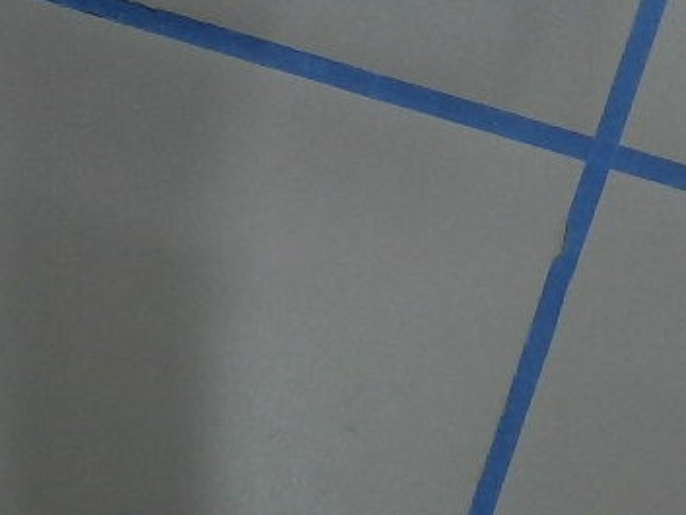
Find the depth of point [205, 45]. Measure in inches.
13.8 inches from the camera.

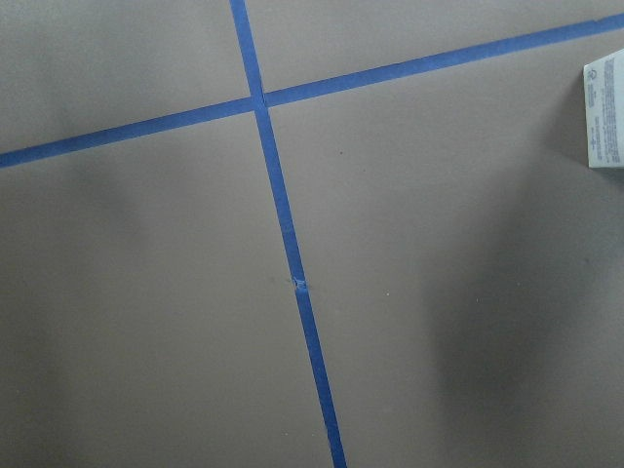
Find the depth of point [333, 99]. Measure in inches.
12.4 inches from the camera.

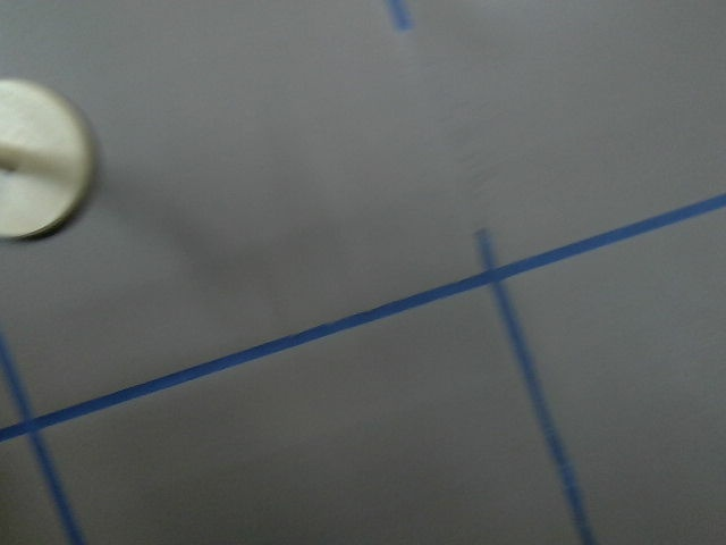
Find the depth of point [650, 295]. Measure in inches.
16.3 inches from the camera.

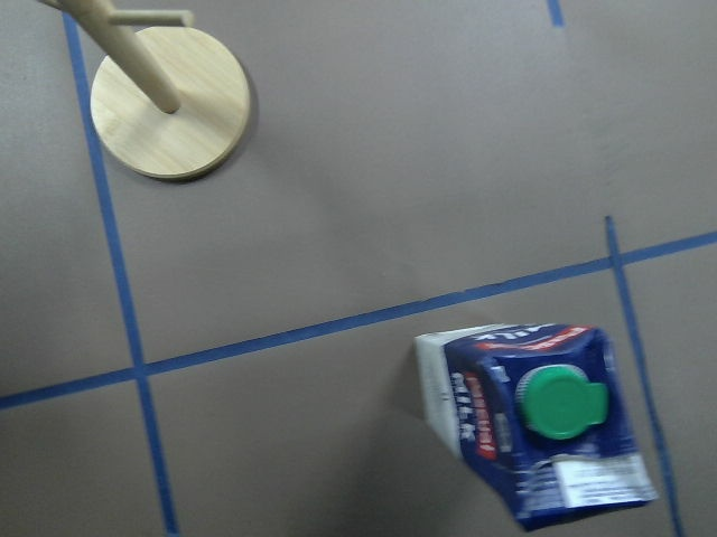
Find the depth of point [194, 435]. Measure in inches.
16.3 inches from the camera.

